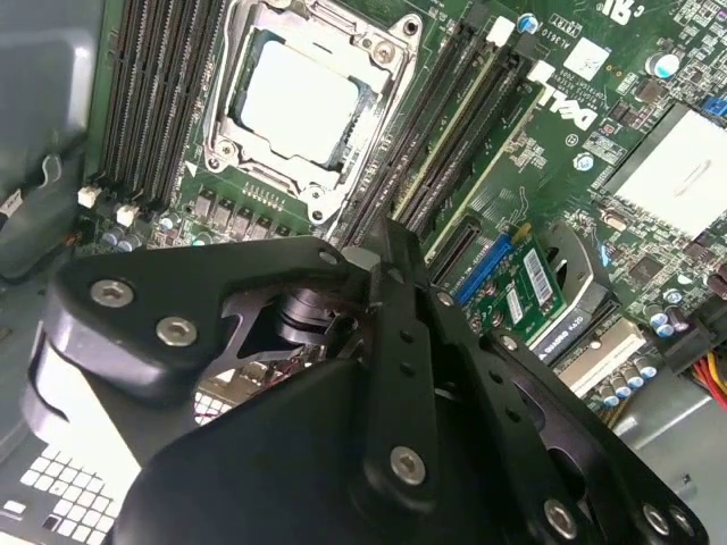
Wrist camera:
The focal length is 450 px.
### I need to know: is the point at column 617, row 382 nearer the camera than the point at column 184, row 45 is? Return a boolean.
False

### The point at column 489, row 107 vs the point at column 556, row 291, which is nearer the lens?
Going with the point at column 556, row 291.

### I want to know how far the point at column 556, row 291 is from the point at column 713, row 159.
About 3.5 inches.

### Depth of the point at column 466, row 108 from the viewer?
The camera is 7.4 inches from the point at column 466, row 108.

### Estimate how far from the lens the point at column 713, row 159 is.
The depth is 7.0 inches.

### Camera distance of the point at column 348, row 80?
Maybe 7.3 inches.

